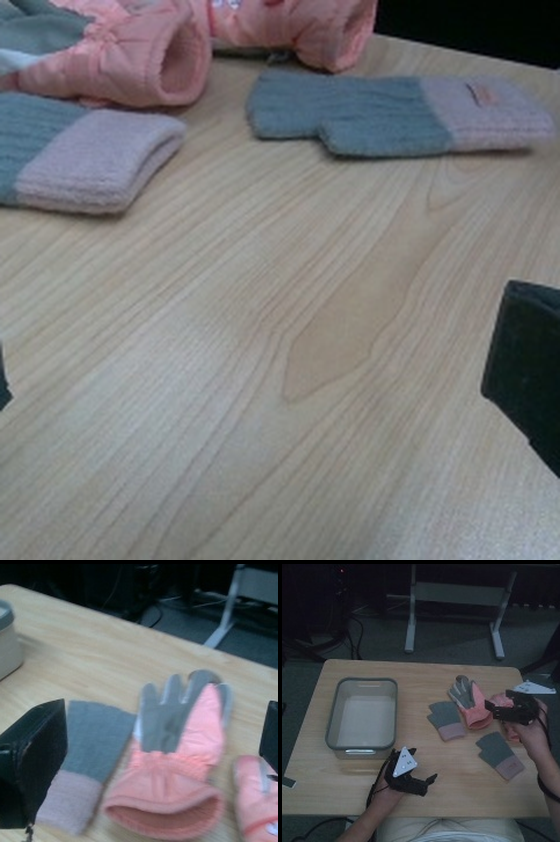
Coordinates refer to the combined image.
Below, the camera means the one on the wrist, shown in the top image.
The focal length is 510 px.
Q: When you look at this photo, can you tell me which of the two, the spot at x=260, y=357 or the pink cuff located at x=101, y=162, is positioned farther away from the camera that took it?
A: The pink cuff located at x=101, y=162 is farther.
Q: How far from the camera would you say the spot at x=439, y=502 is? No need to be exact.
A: About 13 centimeters.
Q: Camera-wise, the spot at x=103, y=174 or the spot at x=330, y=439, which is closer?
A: The spot at x=330, y=439 is closest.
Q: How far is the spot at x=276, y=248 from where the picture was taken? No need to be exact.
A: 21 centimeters from the camera.
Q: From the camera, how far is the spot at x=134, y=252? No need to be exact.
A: About 19 centimeters.
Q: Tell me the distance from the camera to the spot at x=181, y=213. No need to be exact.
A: Somewhere near 22 centimeters.
